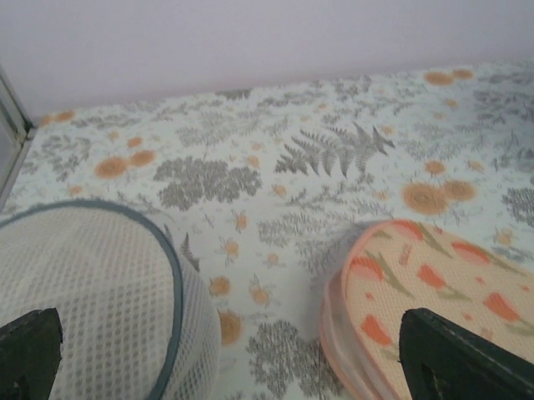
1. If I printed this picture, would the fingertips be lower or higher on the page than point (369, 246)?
In the picture, the fingertips appear lower than point (369, 246).
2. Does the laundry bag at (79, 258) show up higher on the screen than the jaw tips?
Yes.
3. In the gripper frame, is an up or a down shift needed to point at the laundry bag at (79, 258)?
Move down.
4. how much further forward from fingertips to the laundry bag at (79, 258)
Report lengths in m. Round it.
It's 0.08 m.
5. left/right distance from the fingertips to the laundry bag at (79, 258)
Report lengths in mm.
77 mm left.
